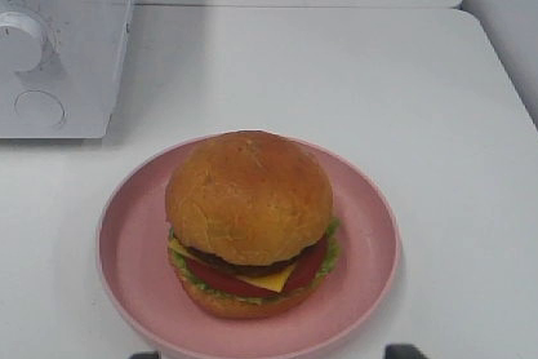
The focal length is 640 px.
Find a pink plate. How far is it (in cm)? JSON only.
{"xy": [147, 293], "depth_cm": 42.4}
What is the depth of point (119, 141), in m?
0.541
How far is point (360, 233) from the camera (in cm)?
46.1
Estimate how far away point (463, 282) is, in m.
0.452
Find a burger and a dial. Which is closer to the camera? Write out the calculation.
Burger: at (248, 202), depth ≈ 36.5 cm
Dial: at (16, 40), depth ≈ 43.2 cm
Depths: 36.5 < 43.2
Answer: burger
